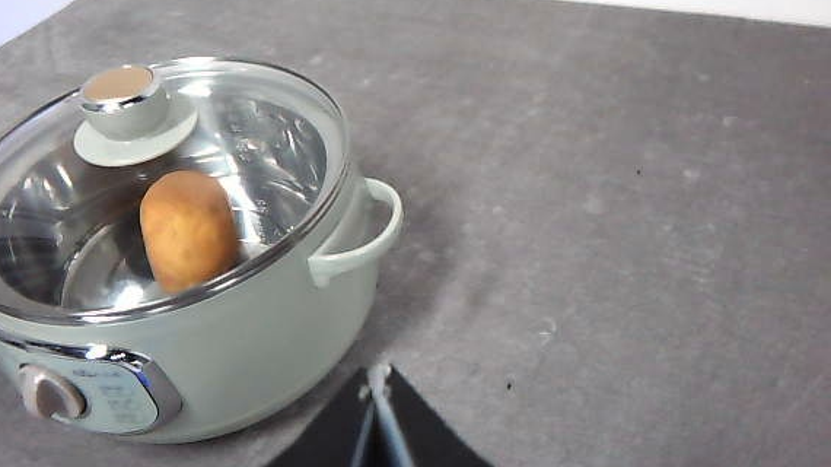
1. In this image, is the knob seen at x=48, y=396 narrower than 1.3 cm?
No
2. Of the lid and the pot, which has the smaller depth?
The pot
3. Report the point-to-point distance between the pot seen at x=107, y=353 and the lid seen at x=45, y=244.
14.5 cm
